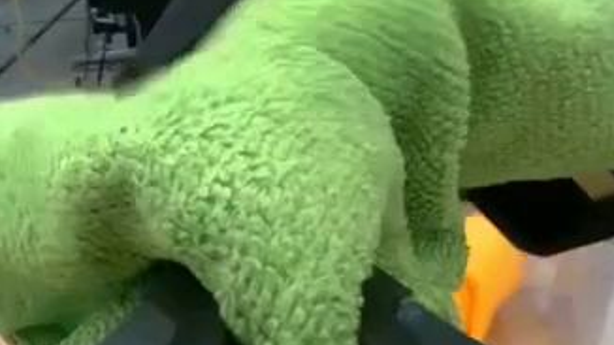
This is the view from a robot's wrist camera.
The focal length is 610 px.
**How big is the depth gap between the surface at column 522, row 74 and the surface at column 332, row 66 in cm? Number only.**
2.3

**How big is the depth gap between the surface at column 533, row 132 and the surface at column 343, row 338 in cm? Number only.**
4.6

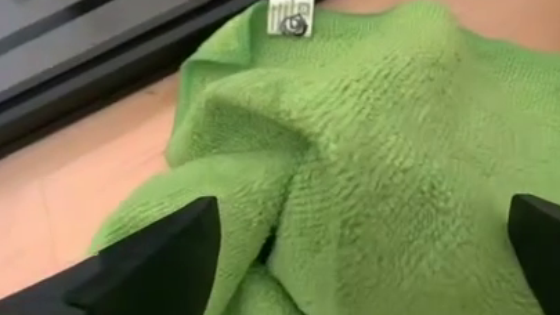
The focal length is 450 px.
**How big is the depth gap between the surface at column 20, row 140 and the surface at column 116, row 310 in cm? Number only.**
16.8

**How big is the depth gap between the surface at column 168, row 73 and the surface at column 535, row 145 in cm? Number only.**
9.2

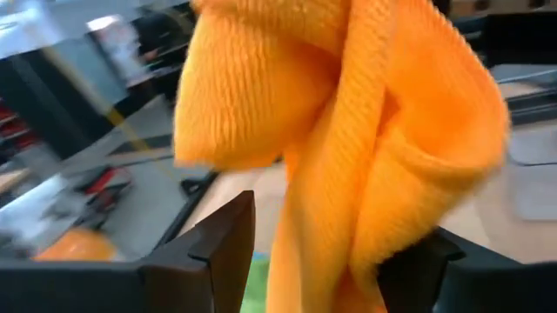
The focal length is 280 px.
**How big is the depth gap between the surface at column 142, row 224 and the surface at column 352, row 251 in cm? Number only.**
230.9

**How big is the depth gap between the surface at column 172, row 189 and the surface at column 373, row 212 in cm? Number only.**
267.0

